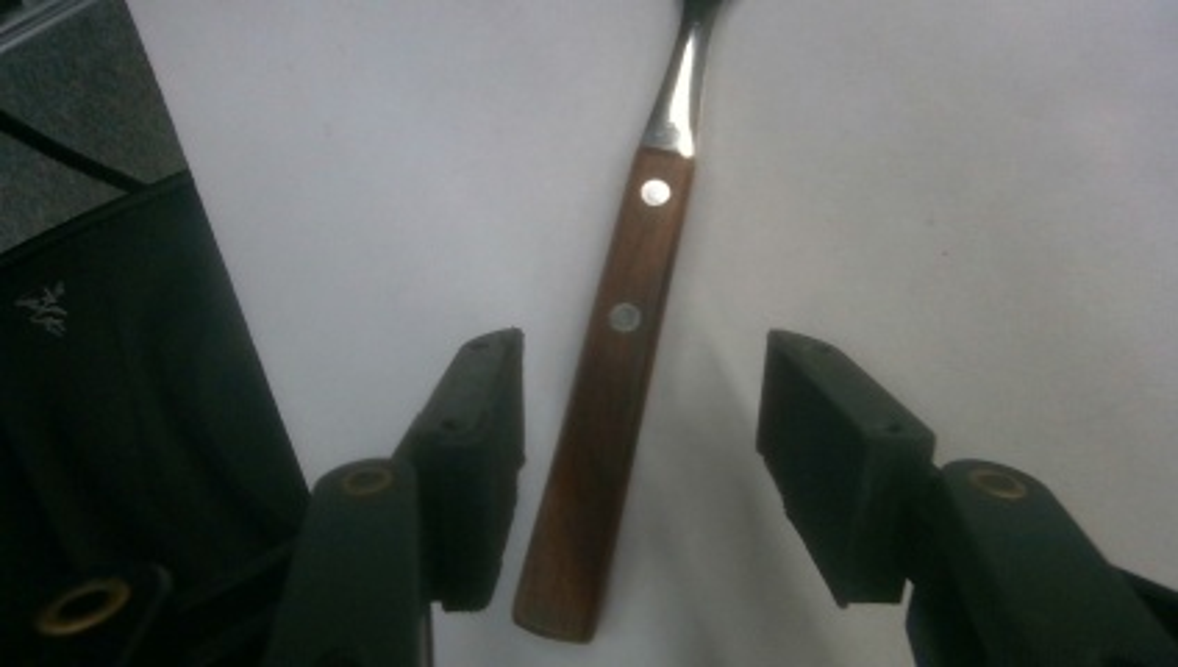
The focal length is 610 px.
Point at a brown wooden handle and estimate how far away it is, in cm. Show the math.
Position in the image: (579, 521)
Edges: (574, 385), (644, 404)
Span in the image = sqrt((644 - 574)^2 + (404 - 385)^2) = 73 px
True span ≈ 1.4 cm
Depth = focal length * true span / span in the image = 610 * 1.4 / 73 = 11.7 cm
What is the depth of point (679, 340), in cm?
12.8
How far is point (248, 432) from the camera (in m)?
0.20
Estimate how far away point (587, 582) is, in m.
0.11
